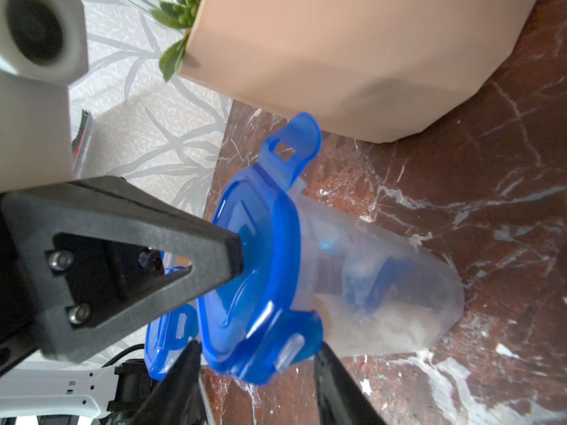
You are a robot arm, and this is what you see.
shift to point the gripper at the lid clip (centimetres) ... 1.1 to the right / 1.5 up
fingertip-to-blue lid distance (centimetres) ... 3.5
